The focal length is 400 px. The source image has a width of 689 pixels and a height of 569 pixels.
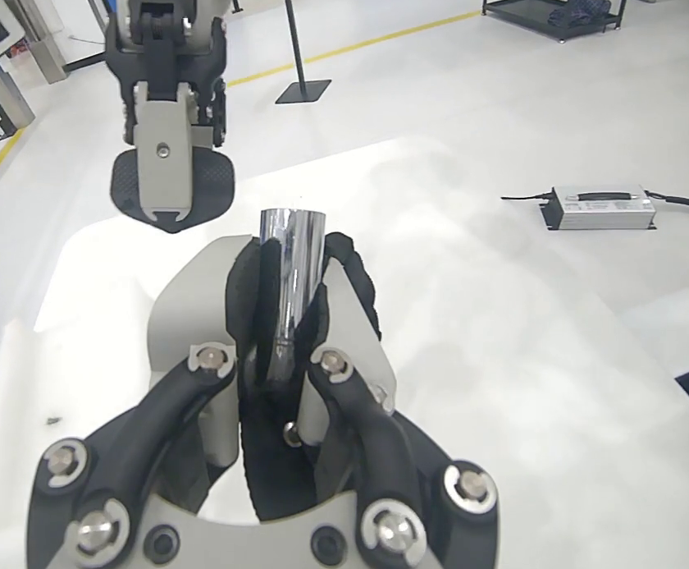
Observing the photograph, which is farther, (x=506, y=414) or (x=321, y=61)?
(x=321, y=61)

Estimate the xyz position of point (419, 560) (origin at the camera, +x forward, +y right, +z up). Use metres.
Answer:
(0.061, 0.011, -0.040)

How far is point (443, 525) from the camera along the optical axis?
0.072m

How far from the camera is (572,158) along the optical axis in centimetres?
164.7

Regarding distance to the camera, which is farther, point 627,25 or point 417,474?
point 627,25

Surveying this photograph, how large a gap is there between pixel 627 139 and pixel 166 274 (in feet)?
6.124

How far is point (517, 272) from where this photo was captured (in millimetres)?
429

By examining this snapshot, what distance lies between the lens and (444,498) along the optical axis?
0.075 meters

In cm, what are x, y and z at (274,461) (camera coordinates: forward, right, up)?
(10.5, -1.8, -4.7)

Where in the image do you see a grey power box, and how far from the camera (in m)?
(603, 208), 1.325 m

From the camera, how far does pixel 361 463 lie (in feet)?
0.244

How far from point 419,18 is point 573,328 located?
329.1cm

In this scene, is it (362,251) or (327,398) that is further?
(362,251)

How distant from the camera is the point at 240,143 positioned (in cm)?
207.6

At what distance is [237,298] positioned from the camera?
0.093 metres

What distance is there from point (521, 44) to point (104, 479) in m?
2.948

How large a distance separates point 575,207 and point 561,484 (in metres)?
1.229

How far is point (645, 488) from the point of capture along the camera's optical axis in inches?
11.61
